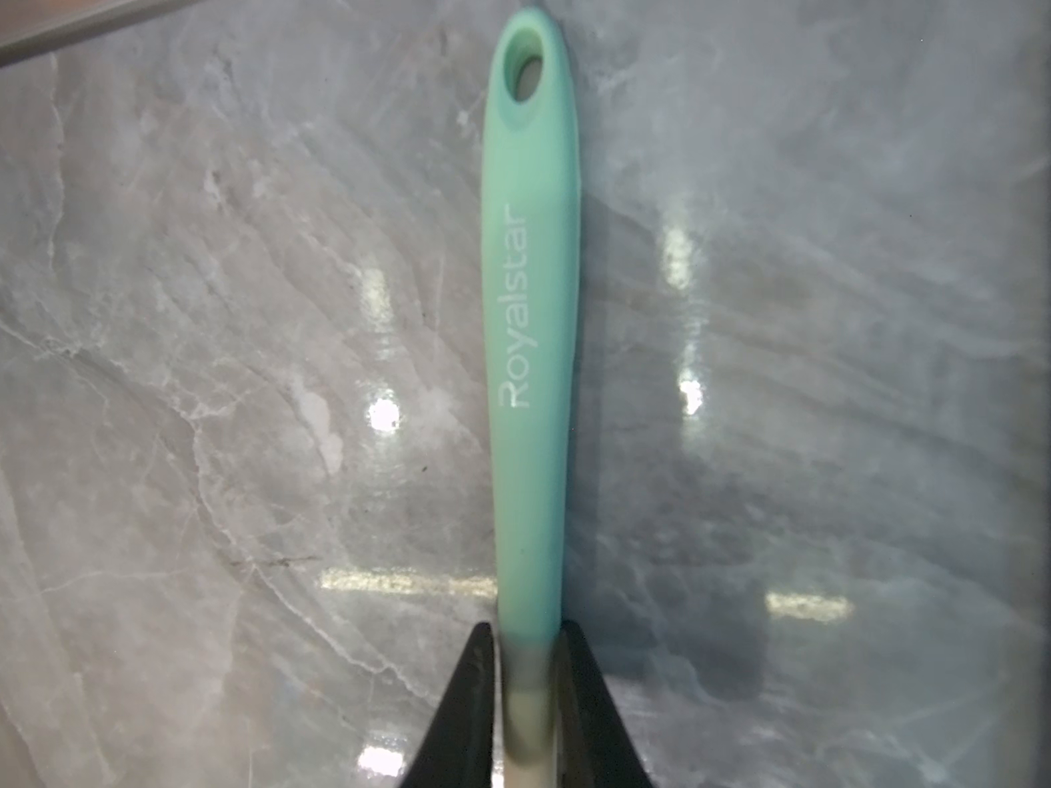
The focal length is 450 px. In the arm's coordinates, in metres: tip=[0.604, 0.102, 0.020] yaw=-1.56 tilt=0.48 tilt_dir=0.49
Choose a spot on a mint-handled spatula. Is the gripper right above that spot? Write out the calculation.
Mint-handled spatula: pixel (528, 129)
Going straight down, the gripper lands at: (529, 646)
Error right in the picture ≈ 0.001 m
Error up in the picture ≈ 0.097 m
Picture right, in the arm's axes = (cos(yaw), sin(yaw)) = (cos(-1.56), sin(-1.56)) = (0.011, -1.000)
Picture up, in the arm's axes = (-sin(yaw), cos(yaw)) = (1.000, 0.011)
Move = error right × picture right + error up × picture up = 0.001 × (0.011, -1.000) + 0.097 × (1.000, 0.011) = (0.097, 0.000) m
New position = tip + move = (0.604, 0.102) + (0.097, 0.000) = (0.701, 0.102) m
Length of the move = √(0.097² + 0.000²) = 0.097 m
Lined up (within 0.02 m)? 0.097 ≥ 0.02, so no
